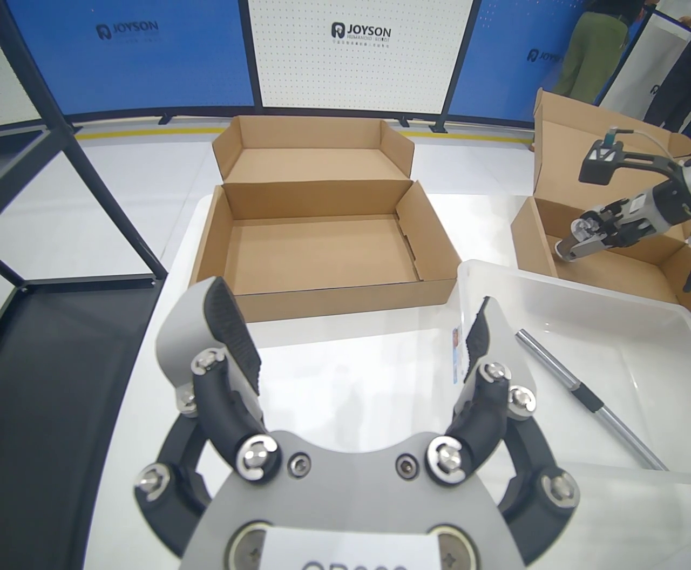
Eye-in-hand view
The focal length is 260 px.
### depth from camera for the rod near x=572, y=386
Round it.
12 inches.

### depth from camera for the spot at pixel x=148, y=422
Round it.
11 inches.

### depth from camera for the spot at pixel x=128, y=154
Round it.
61 inches.

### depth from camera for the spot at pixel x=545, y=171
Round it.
18 inches.

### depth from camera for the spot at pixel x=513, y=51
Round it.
64 inches.

